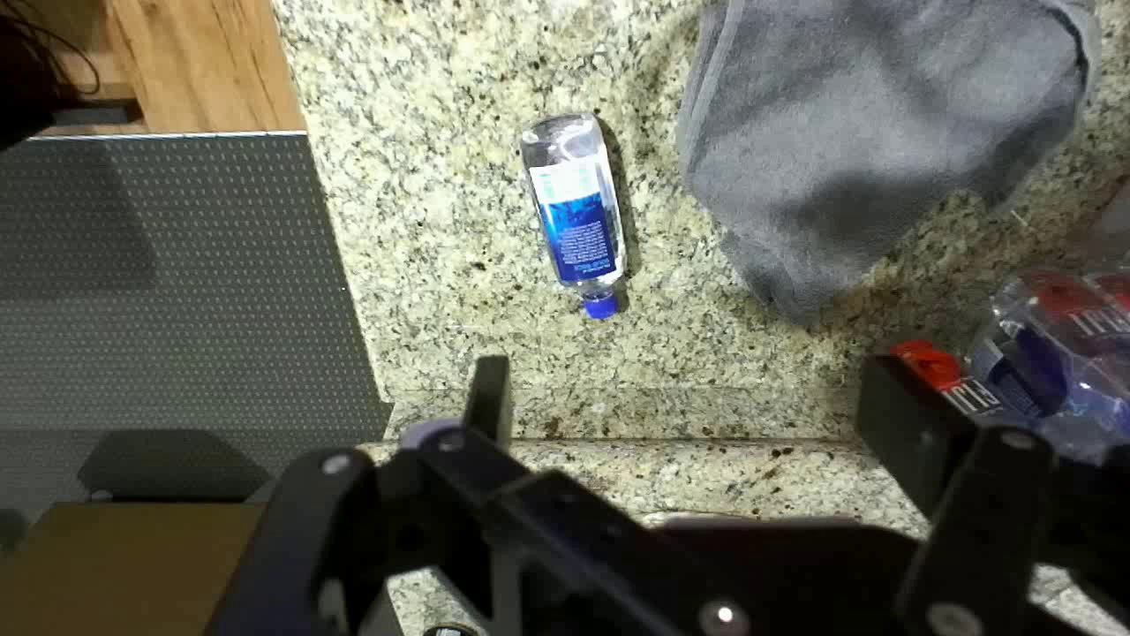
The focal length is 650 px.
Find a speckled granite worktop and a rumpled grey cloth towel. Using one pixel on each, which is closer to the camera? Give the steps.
Speckled granite worktop: pixel (440, 220), depth: about 58.3 cm
Rumpled grey cloth towel: pixel (875, 133), depth: about 48.5 cm
Comparison: 48.5 < 58.3
Answer: rumpled grey cloth towel
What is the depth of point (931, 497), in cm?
13.2
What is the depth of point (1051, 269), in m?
0.58
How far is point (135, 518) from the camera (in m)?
2.03
